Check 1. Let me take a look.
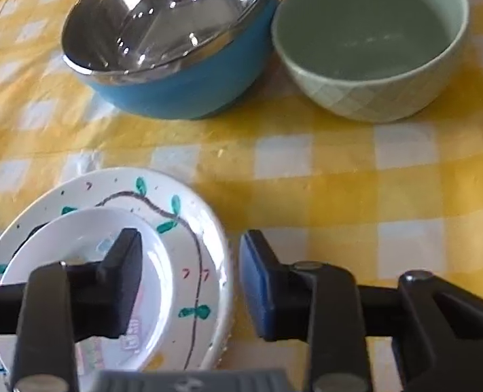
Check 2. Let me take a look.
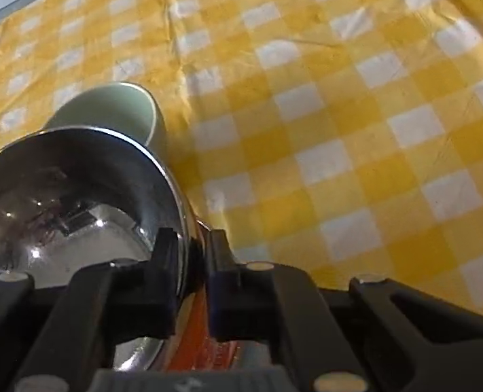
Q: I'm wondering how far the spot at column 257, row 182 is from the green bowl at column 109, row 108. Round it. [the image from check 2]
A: 11cm
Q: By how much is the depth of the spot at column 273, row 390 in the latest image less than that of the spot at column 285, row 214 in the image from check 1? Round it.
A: 18cm
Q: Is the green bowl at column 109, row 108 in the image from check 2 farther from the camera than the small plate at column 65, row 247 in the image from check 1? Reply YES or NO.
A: YES
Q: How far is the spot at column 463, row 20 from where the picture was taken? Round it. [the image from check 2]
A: 33cm
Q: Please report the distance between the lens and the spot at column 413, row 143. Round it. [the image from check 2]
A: 30cm
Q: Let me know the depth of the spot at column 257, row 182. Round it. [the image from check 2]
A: 32cm
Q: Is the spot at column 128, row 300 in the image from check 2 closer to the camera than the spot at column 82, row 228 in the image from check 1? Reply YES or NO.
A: YES
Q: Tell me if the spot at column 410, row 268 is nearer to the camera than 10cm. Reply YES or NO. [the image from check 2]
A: NO
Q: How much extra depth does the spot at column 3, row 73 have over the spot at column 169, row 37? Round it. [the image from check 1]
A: 11cm
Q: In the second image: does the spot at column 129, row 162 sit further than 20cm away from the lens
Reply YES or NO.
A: NO
